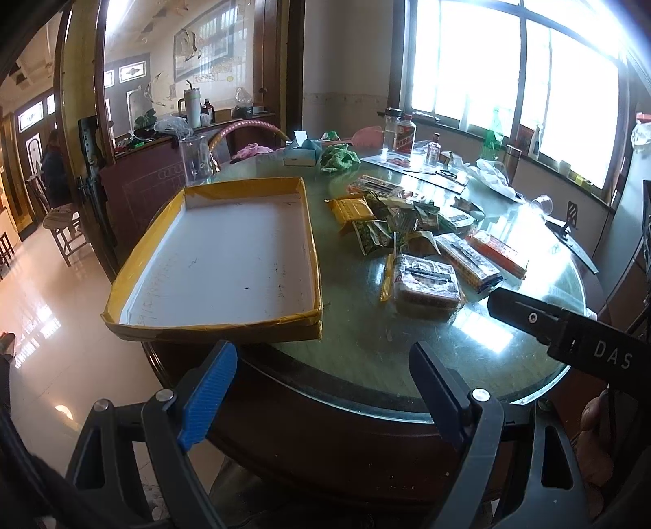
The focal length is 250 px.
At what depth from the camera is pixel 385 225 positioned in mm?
346

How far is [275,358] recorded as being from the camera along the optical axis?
243mm

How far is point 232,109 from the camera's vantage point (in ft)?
4.377

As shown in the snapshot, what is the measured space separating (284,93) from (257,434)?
2.093 m

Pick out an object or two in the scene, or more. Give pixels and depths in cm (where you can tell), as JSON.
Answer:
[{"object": "yellow packet", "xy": [352, 210], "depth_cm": 35.8}, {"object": "clear jug", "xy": [195, 157]}, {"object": "yellow-rimmed tray", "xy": [309, 252]}, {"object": "clear-wrapped biscuit pack", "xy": [427, 285]}]

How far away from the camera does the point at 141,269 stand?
26.6 centimetres

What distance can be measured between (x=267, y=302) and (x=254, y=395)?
9.5 centimetres

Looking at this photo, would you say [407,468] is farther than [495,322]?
No

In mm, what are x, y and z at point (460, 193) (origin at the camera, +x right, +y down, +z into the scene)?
(369, -218, 572)

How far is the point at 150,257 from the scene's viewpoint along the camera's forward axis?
11.41 inches

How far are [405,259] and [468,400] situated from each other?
0.239 m

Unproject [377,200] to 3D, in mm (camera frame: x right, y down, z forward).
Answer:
(92, -124, 398)

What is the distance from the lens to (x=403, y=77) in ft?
4.364

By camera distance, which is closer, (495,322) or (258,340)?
(258,340)

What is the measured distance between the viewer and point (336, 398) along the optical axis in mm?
207

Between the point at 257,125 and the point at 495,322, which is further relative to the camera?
the point at 257,125

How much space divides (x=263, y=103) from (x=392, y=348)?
78.16 inches

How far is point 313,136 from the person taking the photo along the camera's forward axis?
192.4 centimetres
